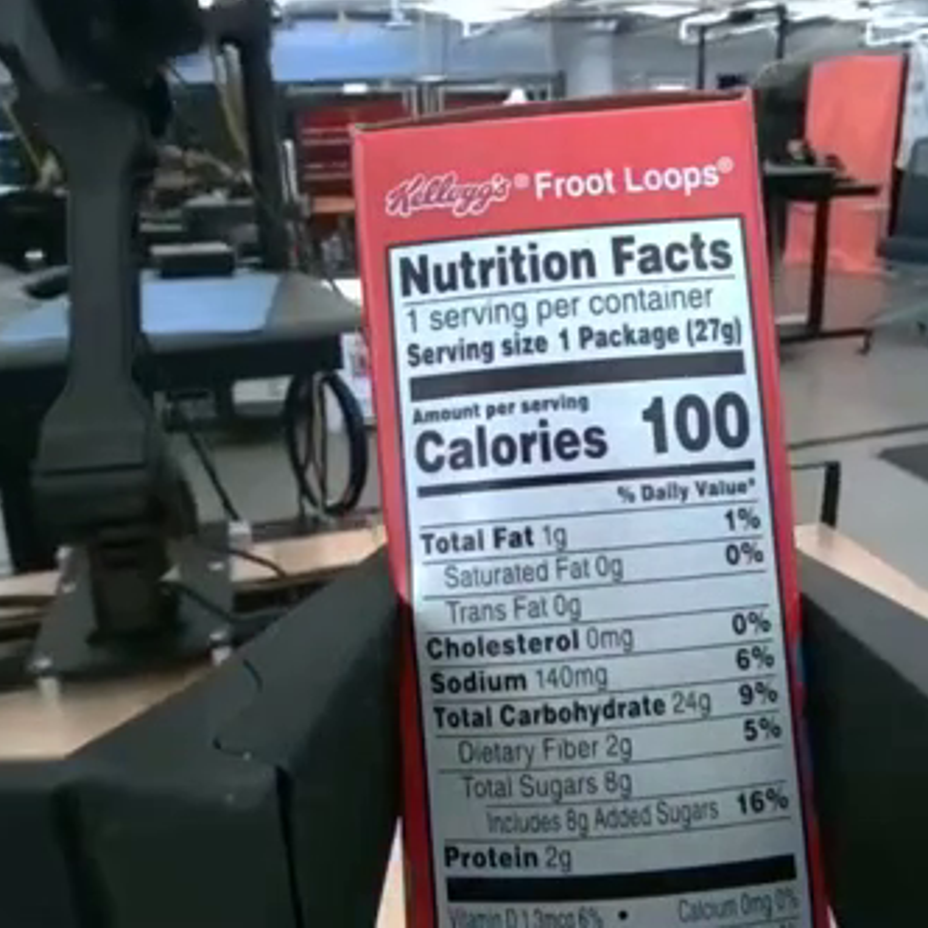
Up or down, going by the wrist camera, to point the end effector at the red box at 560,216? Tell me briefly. Go up.
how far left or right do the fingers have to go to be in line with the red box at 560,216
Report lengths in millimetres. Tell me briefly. Probably 5 millimeters to the left.
